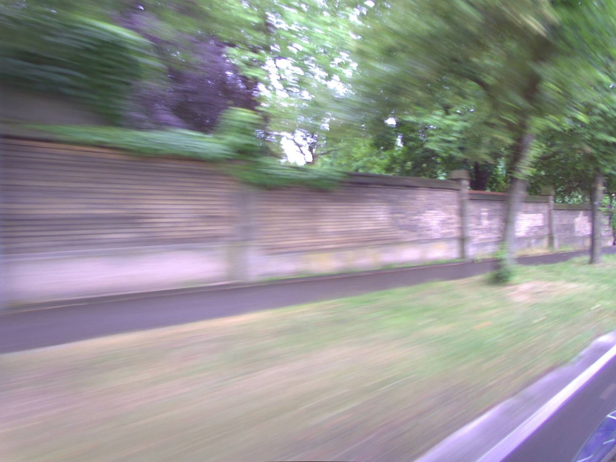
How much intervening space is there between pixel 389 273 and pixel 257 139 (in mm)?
4599

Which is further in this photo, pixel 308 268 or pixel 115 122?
pixel 308 268

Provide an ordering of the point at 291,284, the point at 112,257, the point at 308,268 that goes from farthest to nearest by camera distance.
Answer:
the point at 308,268 > the point at 291,284 > the point at 112,257

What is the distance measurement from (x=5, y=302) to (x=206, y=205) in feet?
10.8

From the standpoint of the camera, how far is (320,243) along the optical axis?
922cm

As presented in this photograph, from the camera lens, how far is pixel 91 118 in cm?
636

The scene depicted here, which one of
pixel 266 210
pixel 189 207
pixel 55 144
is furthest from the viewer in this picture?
pixel 266 210

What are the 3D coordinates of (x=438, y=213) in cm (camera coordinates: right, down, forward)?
(426, -55, 1243)

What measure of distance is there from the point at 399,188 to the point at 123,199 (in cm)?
745

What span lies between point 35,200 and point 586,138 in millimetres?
14605

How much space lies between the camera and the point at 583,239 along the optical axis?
73.4ft

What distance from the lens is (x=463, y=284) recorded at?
8098 mm

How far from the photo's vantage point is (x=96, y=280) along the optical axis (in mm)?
6133

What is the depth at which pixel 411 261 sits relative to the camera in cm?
1150

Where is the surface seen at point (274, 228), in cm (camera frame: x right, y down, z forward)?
(-73, -5, 833)

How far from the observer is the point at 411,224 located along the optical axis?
11521mm

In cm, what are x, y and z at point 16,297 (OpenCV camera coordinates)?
(-414, 92, 550)

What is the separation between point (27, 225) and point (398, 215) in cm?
873

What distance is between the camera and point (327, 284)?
25.6 ft

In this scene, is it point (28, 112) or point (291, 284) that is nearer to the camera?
point (28, 112)

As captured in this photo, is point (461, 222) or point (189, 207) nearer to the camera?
point (189, 207)

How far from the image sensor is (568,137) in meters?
11.7

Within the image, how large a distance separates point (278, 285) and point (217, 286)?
123cm
